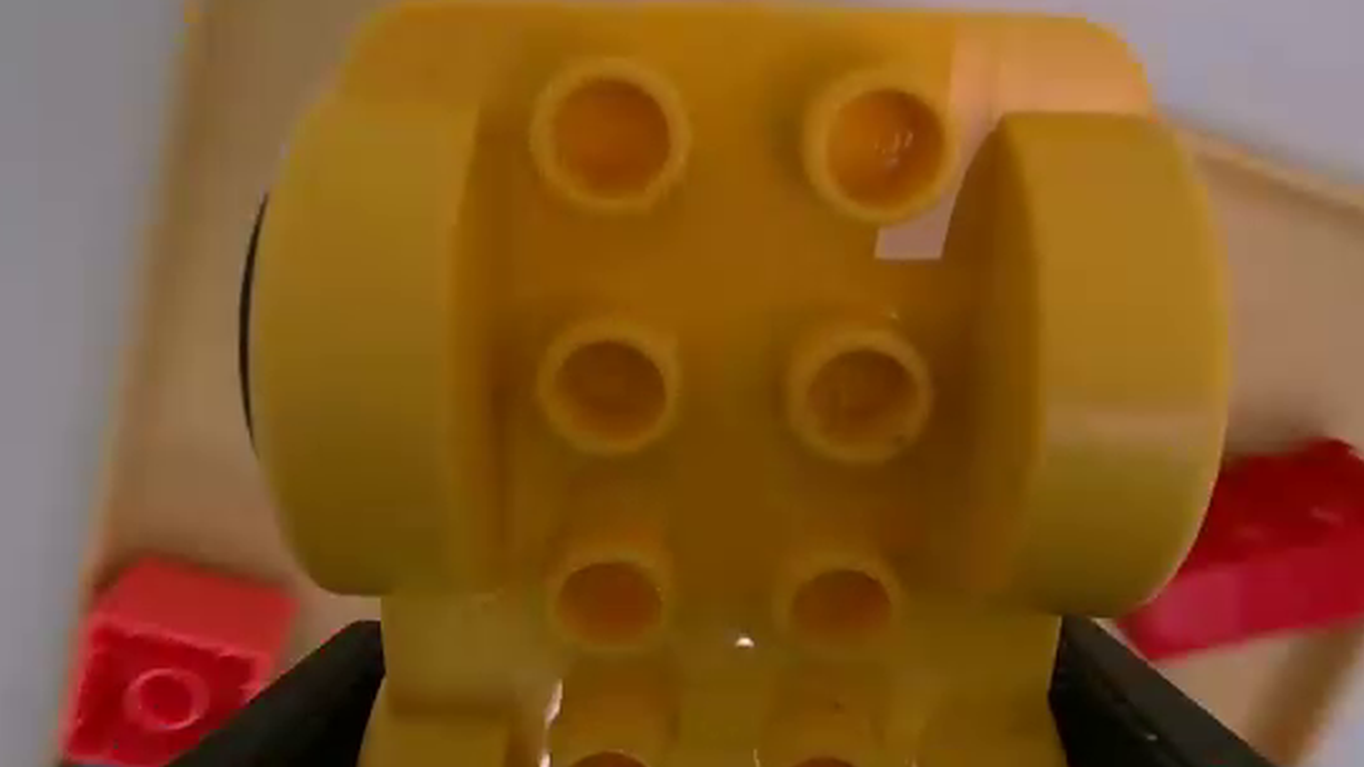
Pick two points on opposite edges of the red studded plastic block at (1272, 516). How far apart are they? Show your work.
True size ≈ 3.7 cm
Edge pixels: (1259, 456), (1297, 629)
Apparent size = sqrt((1297 - 1259)^2 + (629 - 456)^2) = 177 px
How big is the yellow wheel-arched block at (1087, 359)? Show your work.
True size ≈ 3.2 cm
Edge pixels: (1078, 611), (1096, 114)
Apparent size = sqrt((1096 - 1078)^2 + (611 - 114)^2) = 497 px
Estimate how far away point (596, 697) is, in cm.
7.2
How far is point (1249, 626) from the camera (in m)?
0.19
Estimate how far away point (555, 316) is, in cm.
6.4
